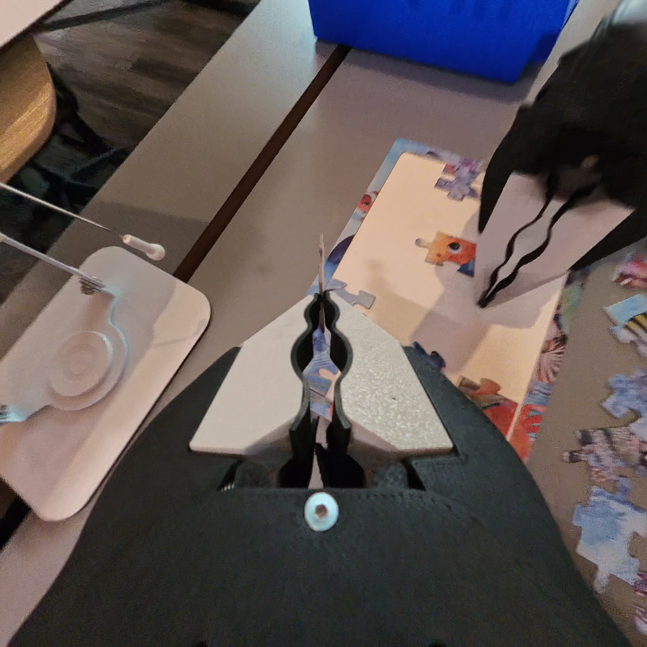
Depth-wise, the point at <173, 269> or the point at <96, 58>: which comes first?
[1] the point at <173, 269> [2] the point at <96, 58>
[1]
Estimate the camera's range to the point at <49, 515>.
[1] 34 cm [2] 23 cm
[2]
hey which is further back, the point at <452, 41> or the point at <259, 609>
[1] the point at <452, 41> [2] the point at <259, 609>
[1]
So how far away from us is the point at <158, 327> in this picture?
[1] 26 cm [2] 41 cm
[1]
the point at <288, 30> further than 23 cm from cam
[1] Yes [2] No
[1]
